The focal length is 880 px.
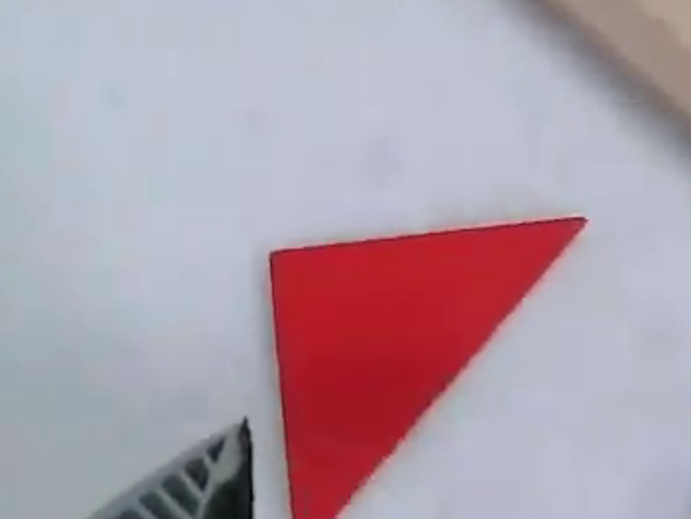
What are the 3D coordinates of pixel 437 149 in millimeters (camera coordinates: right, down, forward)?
(19, -23, 189)

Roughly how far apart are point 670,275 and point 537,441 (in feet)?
0.14

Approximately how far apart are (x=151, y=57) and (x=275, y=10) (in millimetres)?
31

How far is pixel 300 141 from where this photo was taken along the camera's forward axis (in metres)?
0.20

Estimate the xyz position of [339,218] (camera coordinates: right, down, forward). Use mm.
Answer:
(-1, -9, 194)

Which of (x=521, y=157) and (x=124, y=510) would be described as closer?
(x=124, y=510)

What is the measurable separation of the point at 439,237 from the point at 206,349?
0.195 ft

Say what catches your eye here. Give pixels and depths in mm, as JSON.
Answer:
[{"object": "red triangle", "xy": [382, 345], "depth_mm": 190}]

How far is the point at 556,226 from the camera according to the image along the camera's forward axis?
184 millimetres

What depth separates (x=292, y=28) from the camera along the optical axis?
196mm

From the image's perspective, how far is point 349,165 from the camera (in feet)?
0.63

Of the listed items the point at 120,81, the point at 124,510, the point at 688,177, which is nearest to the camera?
the point at 124,510

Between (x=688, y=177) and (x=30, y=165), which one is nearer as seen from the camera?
(x=688, y=177)

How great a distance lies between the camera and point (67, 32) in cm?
20.8

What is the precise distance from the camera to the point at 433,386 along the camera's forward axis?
18.9 cm

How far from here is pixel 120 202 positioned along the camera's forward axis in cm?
20.6

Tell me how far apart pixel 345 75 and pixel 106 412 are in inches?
3.80

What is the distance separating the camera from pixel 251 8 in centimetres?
19.8
